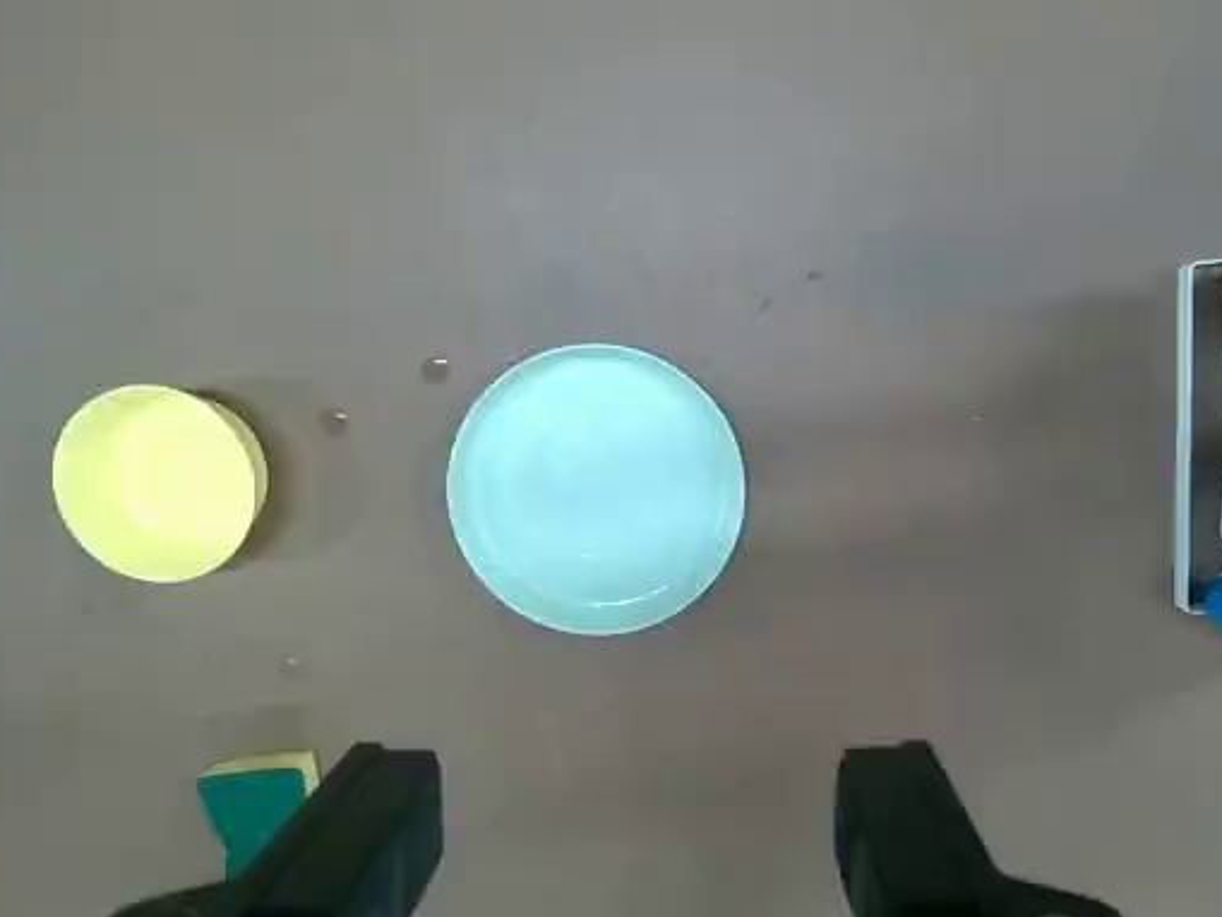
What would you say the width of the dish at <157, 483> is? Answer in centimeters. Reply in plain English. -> The dish at <157, 483> is approximately 12.2 centimeters in width.
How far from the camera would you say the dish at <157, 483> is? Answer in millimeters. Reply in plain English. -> The distance between the lens and the dish at <157, 483> is 582 millimeters.
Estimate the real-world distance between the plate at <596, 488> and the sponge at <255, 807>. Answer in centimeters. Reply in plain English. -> The distance from the plate at <596, 488> to the sponge at <255, 807> is 30.7 centimeters.
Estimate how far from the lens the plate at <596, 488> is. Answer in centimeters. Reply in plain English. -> Looking through the camera, the plate at <596, 488> is about 59.1 centimeters away.
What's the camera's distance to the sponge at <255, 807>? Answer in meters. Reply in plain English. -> The sponge at <255, 807> is at a depth of 0.601 meters.
